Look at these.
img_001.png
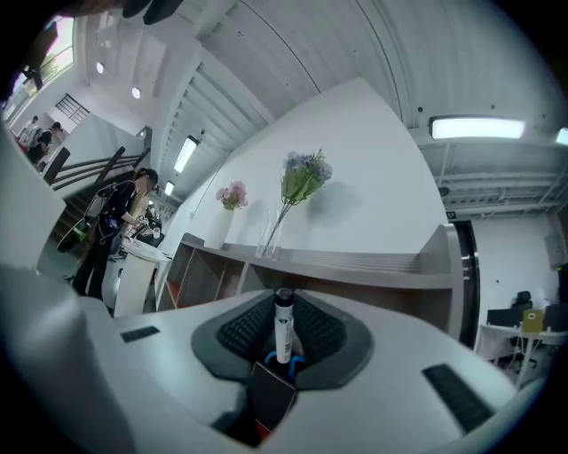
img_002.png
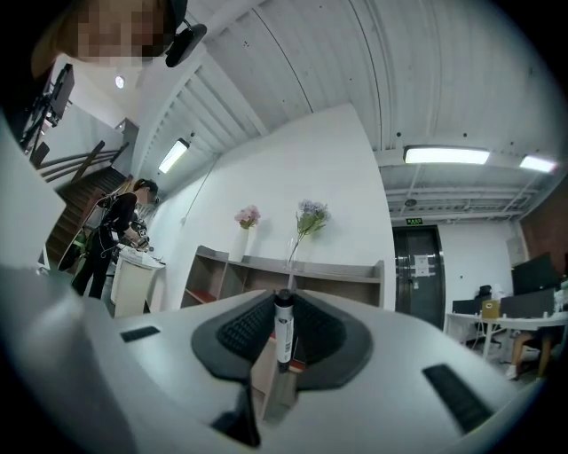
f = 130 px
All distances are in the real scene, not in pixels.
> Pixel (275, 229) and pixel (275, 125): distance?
Estimated: 1.45 m.
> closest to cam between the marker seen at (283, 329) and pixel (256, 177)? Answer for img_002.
The marker seen at (283, 329), I think.
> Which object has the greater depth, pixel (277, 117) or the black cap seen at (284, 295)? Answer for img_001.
It would be pixel (277, 117).
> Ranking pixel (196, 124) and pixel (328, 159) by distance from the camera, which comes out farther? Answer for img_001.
I'd go with pixel (196, 124).
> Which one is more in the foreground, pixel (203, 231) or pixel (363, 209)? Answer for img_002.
I'd say pixel (363, 209).
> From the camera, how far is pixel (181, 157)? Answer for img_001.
That's 1.77 m.
